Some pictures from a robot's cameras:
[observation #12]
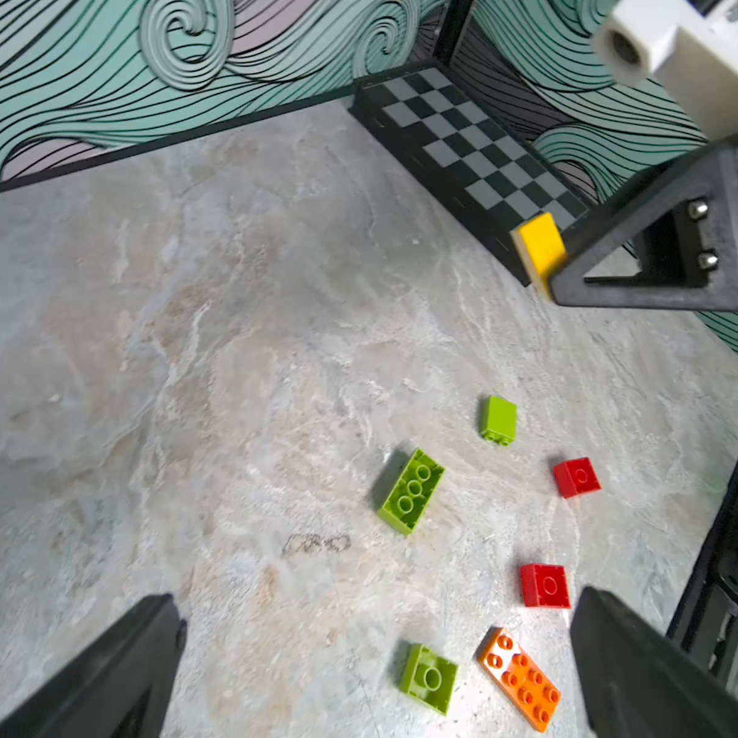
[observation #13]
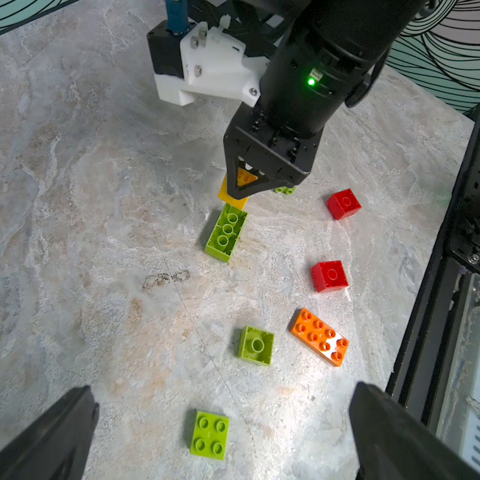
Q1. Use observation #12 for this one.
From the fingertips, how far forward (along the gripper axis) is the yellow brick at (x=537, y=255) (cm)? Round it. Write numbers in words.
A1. sixteen centimetres

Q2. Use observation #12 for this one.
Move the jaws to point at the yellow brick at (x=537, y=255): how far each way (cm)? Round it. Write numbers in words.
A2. nine centimetres right, four centimetres up

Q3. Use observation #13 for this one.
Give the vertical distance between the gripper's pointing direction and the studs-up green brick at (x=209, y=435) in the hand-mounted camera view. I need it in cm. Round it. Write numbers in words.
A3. eighteen centimetres down

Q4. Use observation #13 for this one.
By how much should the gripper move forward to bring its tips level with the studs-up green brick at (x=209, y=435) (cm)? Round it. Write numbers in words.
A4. nine centimetres

